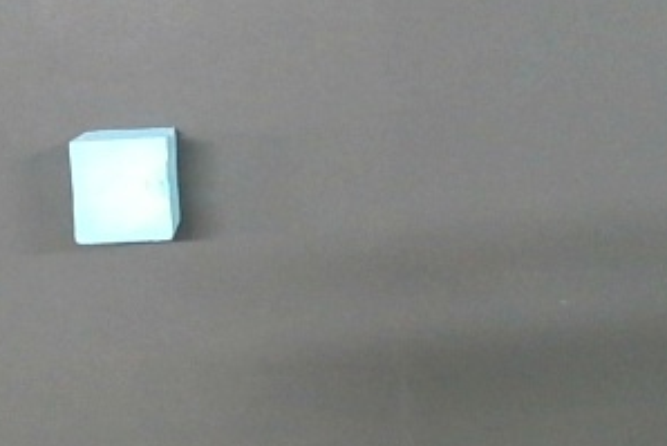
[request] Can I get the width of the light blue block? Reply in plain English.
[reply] I'd estimate 0.064 metres.
